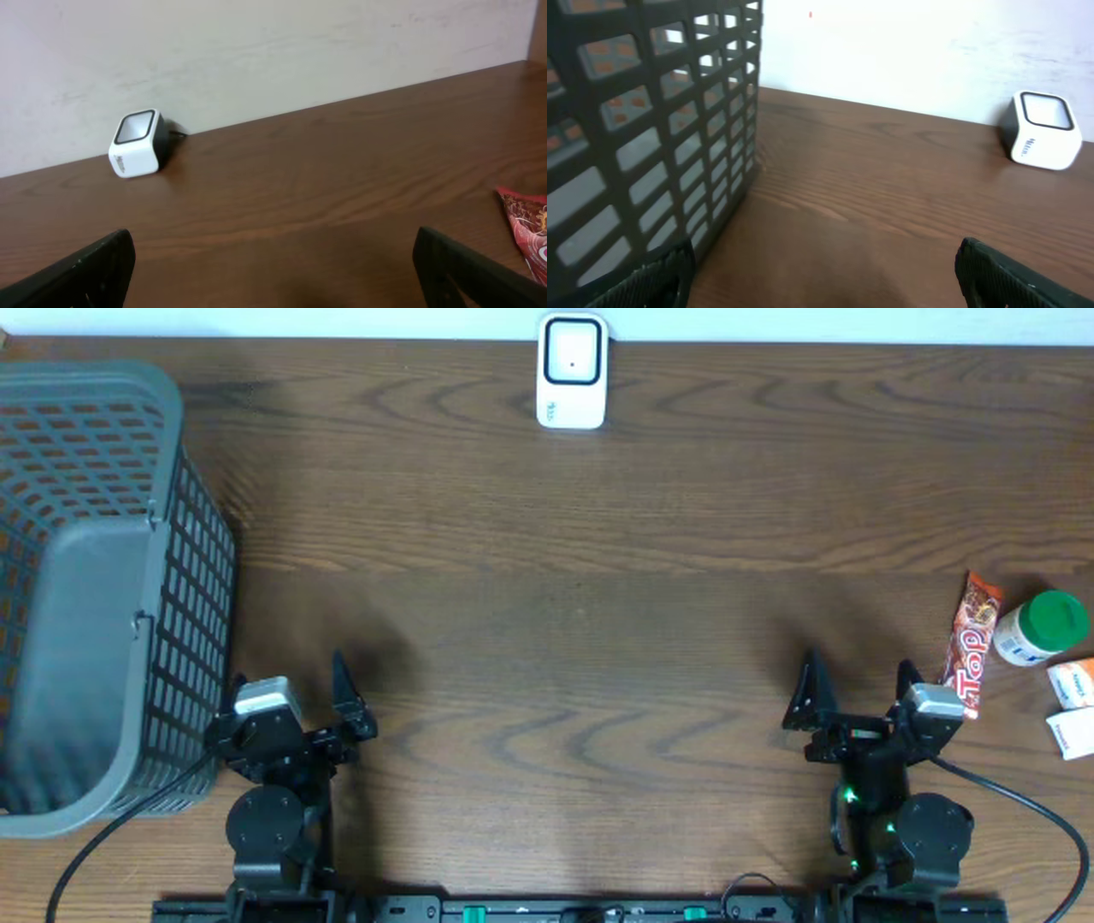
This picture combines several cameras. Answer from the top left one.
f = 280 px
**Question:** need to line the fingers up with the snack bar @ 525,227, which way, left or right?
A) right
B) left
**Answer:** A) right

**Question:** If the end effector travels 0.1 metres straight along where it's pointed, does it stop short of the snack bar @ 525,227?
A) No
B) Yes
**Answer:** B) Yes

